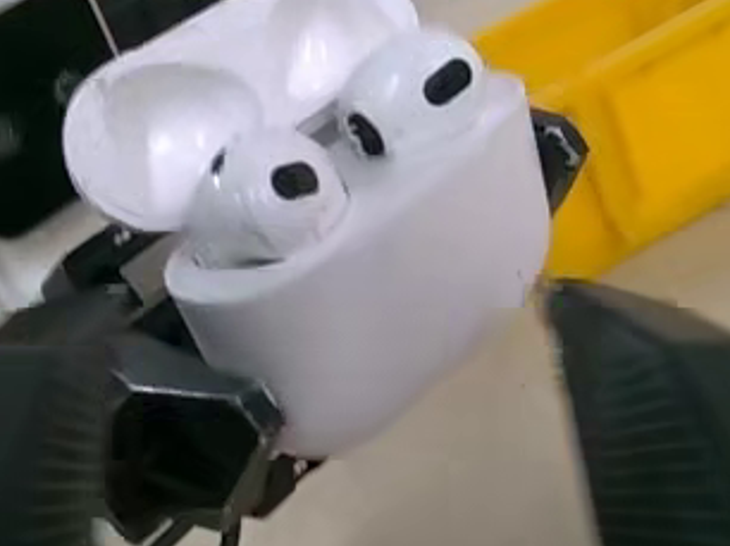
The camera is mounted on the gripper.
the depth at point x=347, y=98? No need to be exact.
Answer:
5 inches
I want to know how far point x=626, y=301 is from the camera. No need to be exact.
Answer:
4 inches
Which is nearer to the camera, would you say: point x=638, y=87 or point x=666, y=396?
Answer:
point x=666, y=396
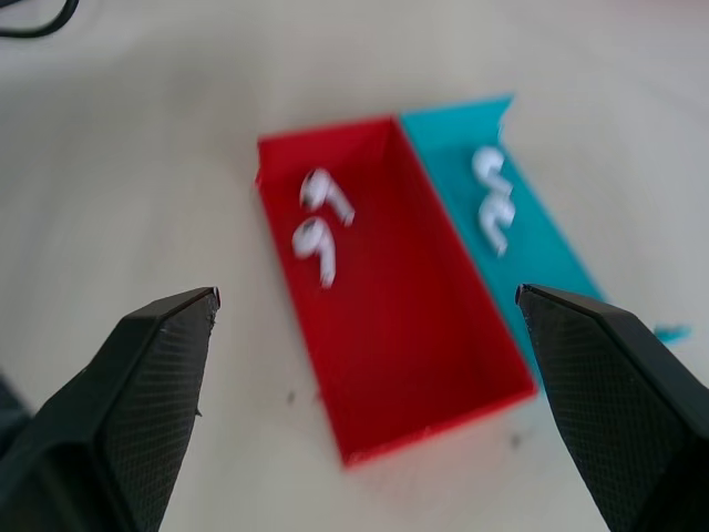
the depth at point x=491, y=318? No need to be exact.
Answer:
7 inches
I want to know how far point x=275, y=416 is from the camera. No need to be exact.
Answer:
7 inches
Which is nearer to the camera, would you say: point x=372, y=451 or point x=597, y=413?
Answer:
point x=597, y=413
